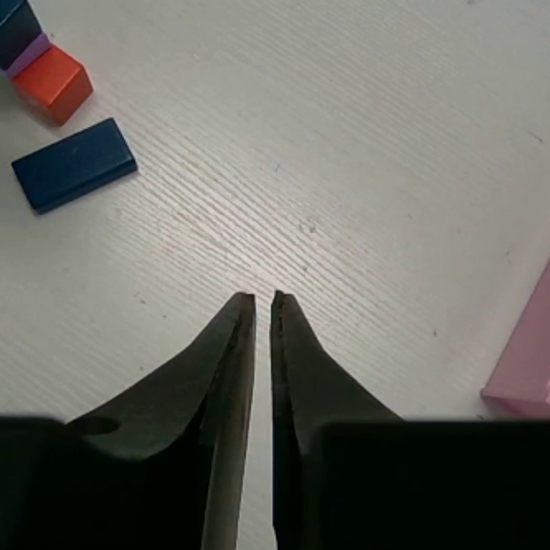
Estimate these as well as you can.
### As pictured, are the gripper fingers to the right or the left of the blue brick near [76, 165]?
right

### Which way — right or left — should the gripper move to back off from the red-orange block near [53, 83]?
right

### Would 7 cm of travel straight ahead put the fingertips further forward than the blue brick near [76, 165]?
no

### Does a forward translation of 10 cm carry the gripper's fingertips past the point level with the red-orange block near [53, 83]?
no

